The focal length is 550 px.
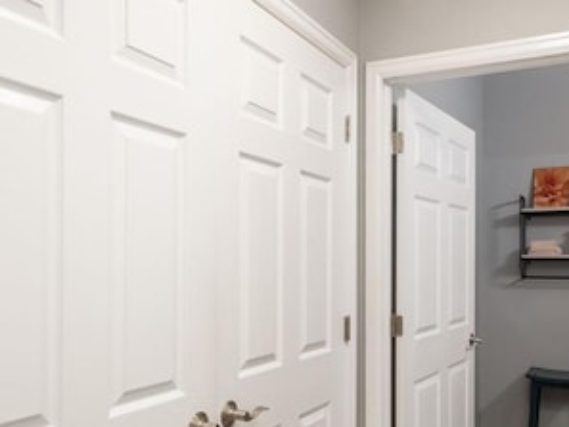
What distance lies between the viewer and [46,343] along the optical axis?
1.04 m

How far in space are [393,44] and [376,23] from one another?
0.12 meters

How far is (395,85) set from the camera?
2265 mm

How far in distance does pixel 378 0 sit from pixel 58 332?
5.87 feet

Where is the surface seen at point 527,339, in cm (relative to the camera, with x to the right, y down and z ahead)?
(173, 90, 367)

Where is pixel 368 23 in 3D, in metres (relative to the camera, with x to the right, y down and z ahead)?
(0.35, -0.75, 2.28)

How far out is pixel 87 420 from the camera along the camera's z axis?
1094mm

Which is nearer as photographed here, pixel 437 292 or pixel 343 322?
pixel 343 322

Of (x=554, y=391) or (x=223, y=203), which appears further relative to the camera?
(x=554, y=391)

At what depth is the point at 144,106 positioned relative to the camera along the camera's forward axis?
1268 mm

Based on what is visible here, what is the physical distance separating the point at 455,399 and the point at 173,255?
6.20ft

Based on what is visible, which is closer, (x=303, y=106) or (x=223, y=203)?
(x=223, y=203)

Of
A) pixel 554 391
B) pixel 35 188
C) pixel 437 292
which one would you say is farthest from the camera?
pixel 554 391

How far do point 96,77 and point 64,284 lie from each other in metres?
0.41

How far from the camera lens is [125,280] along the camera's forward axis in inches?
47.4

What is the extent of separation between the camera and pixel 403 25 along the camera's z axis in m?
2.20

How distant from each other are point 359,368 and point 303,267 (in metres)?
0.59

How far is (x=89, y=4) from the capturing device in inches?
46.0

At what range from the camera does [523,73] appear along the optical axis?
3807 mm

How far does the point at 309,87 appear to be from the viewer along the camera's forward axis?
6.25 feet

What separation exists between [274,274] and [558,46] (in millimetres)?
1254

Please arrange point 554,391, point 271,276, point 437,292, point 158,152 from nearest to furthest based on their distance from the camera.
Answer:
point 158,152 < point 271,276 < point 437,292 < point 554,391

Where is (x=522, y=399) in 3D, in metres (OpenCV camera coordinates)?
(1.70, 1.33, 3.67)
